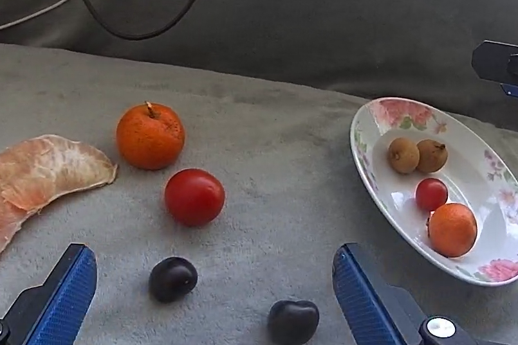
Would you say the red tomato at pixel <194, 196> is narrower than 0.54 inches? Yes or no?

no

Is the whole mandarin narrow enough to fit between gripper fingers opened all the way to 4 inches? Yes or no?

yes

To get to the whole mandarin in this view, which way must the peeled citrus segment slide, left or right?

right

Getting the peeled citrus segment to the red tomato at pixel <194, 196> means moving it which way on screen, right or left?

right

